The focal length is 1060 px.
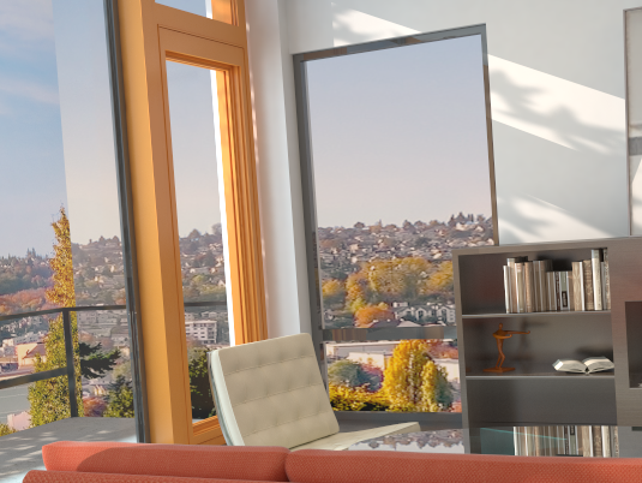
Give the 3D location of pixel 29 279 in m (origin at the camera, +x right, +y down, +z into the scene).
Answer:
(-1.53, 0.20, 5.53)

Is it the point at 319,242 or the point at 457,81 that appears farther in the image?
the point at 319,242

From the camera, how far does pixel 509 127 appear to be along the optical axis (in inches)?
269

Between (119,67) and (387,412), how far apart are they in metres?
2.93

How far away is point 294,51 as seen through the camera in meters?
7.47

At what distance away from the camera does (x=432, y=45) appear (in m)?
7.11

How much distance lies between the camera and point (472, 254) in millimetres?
6254

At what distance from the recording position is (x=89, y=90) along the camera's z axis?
6099mm

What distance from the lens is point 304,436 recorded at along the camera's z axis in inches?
191

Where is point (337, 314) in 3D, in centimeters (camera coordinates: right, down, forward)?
(12, 51, 747)

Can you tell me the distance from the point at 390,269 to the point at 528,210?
1.05 metres

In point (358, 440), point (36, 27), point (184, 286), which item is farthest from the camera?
point (184, 286)

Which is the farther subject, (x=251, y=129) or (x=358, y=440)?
(x=251, y=129)

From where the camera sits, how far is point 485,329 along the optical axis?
6692 millimetres

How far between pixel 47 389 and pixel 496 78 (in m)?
3.39

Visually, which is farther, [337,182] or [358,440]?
[337,182]

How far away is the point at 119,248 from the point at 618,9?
3.32 m

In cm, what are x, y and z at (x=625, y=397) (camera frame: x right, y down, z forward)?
(168, 86, 590)

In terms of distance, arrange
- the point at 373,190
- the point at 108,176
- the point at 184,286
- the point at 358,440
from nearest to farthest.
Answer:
the point at 358,440 → the point at 108,176 → the point at 184,286 → the point at 373,190

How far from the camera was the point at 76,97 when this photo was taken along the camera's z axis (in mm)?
5986

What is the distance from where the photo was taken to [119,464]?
2360 millimetres

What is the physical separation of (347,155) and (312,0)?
1088 mm

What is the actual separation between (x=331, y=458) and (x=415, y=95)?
17.2ft
